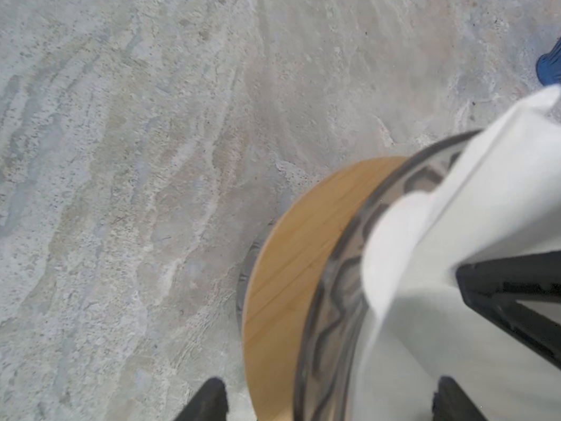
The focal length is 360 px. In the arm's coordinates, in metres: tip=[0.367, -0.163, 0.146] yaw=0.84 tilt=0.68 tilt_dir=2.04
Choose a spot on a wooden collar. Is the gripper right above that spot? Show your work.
Wooden collar: at (280, 295)
Where the gripper would land: (304, 366)
Offset right in the picture ≈ -0.009 m
Offset up in the picture ≈ 0.022 m
Picture right, in the arm's axes = (cos(yaw), sin(yaw)) = (cos(0.84), sin(0.84)) = (0.667, 0.745)
Picture up, in the arm's axes = (-sin(yaw), cos(yaw)) = (-0.745, 0.667)
Move = offset right · picture right + offset up · picture up = -0.009 · (0.667, 0.745) + 0.022 · (-0.745, 0.667) = (-0.022, 0.008) m
Target = tip + move = (0.367, -0.163) + (-0.022, 0.008) = (0.345, -0.155) m
Length of the move = √((-0.022)² + 0.008²) = 0.023 m
Lined up (within 0.02 m)? 0.023 ≥ 0.02, so no
